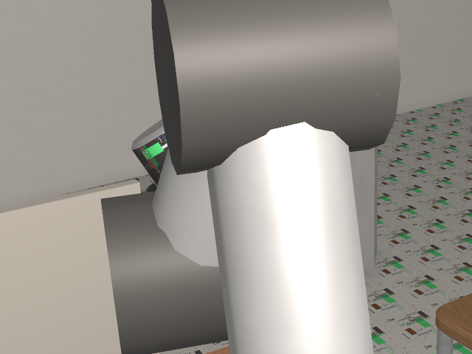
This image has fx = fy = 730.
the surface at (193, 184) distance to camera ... 0.370 m
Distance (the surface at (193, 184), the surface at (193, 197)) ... 0.007 m
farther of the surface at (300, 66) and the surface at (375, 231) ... The surface at (375, 231)
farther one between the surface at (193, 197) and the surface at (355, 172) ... The surface at (355, 172)
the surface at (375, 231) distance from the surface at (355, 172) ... 0.319 m
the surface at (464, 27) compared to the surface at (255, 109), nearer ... The surface at (255, 109)
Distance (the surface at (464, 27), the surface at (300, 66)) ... 4.143 m
